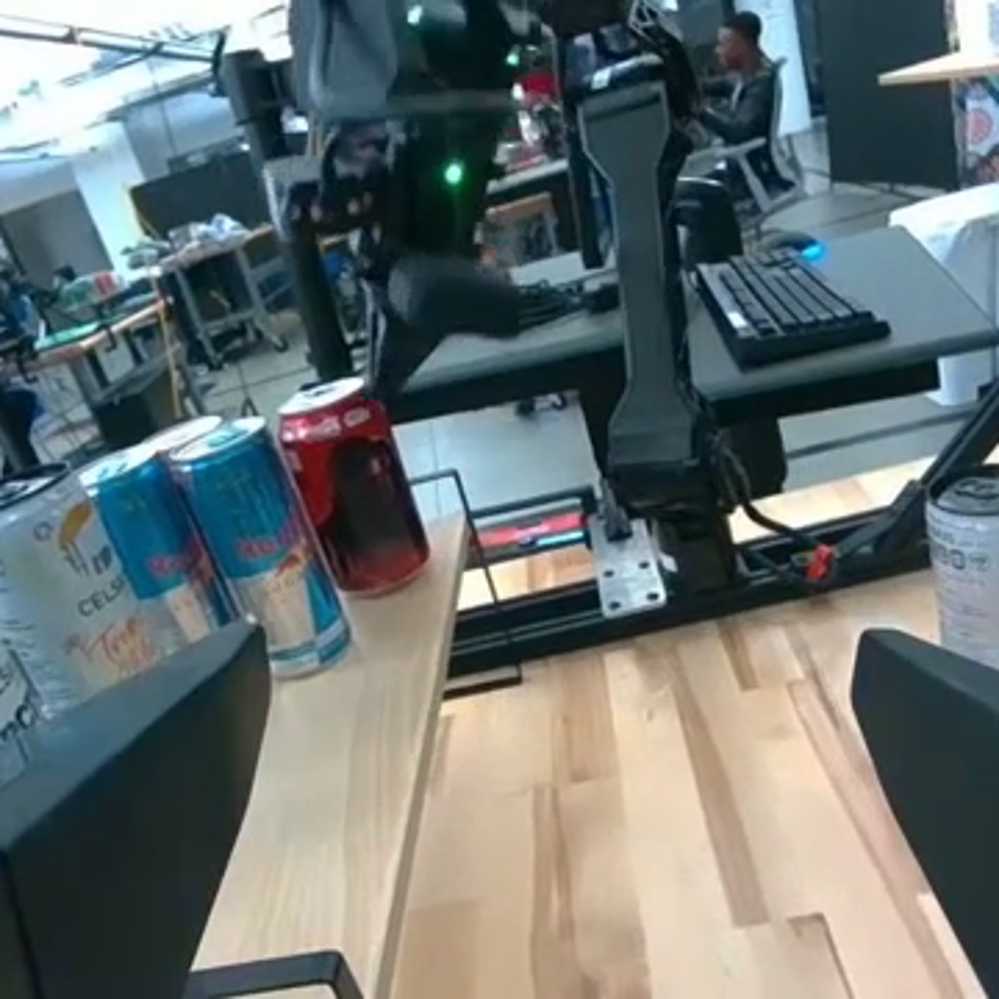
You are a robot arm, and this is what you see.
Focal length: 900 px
the way the silver-and-blue Red Bull can at pixel x=237, y=484 has to move sideways to be horizontally centred in the shot: right.
In image terms, to be aligned with the gripper, the Arctic Vibe can at pixel x=989, y=511 must travel to the left.
